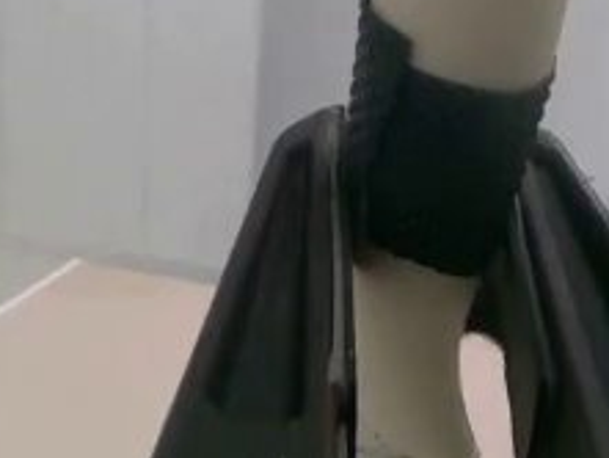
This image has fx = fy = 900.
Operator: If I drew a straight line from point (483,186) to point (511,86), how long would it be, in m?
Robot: 0.011 m.
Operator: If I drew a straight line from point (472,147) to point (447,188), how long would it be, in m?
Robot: 0.005 m.
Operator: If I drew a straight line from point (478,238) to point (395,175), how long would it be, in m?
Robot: 0.012 m.
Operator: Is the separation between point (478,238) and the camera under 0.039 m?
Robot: No.
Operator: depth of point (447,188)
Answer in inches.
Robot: 3.7 in.
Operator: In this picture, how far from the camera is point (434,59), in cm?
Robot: 8.8 cm.
